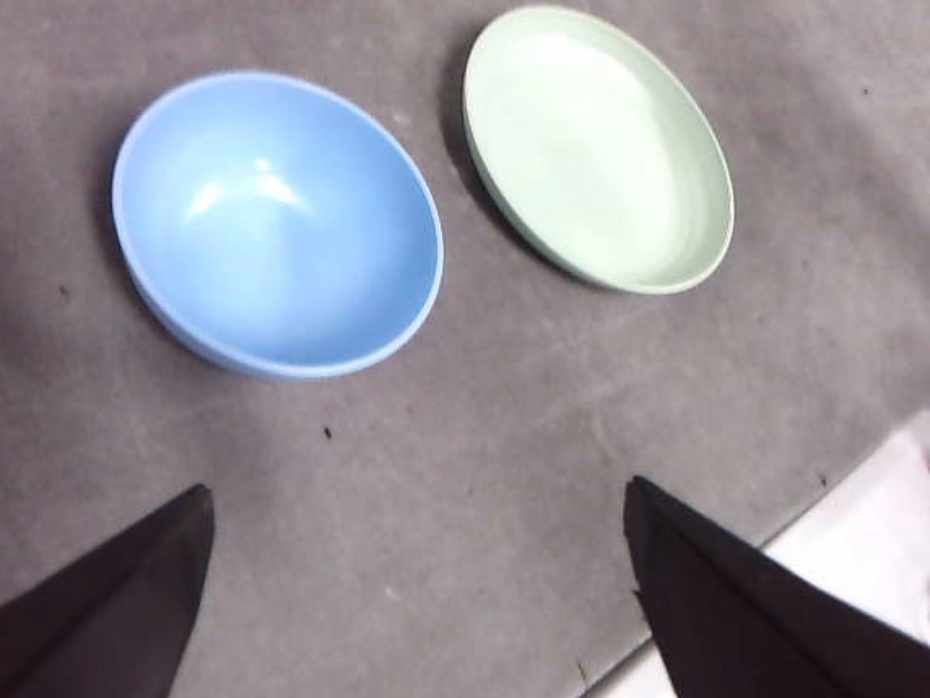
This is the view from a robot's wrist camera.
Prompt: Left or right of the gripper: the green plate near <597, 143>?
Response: Right, I think.

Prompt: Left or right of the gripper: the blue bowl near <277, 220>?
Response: Left, I think.

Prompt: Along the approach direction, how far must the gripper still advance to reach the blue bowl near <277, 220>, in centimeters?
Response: Close to 23.9 centimeters.

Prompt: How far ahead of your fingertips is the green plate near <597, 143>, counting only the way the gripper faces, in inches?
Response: Around 15.4 inches to go.

